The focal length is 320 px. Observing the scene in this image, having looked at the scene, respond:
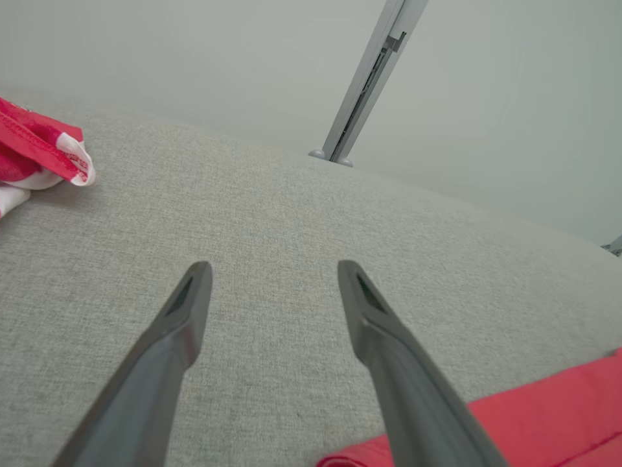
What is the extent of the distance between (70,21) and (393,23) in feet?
1.939

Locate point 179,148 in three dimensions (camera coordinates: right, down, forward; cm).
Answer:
(-12.6, -8.2, 29.6)

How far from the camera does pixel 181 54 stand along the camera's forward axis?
0.589 m

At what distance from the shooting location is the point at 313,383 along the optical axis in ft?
0.539

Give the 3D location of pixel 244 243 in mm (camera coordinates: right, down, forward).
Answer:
(-48, 7, 224)

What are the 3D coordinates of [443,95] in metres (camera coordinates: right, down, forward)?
(0.283, -0.297, 0.712)

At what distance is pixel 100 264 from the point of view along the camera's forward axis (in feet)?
0.552

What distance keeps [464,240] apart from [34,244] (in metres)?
0.371

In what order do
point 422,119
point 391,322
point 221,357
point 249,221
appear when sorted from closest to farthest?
point 391,322
point 221,357
point 249,221
point 422,119

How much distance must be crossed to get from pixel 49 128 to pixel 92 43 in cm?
54.5

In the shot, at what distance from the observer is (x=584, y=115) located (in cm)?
77.9

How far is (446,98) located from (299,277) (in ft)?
2.189

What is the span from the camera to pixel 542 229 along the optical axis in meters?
0.499

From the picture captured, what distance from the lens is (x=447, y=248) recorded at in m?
0.322

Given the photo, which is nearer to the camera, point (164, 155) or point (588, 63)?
point (164, 155)

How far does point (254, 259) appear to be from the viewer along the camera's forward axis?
0.215m

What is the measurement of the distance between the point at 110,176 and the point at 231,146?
13.8 centimetres

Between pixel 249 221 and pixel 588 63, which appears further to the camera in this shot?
pixel 588 63

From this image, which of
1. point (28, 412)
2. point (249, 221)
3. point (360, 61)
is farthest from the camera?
point (360, 61)

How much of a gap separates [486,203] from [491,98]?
29.7 cm

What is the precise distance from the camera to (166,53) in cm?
58.4

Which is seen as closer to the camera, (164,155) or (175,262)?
(175,262)

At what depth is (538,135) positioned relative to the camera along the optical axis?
0.798 meters
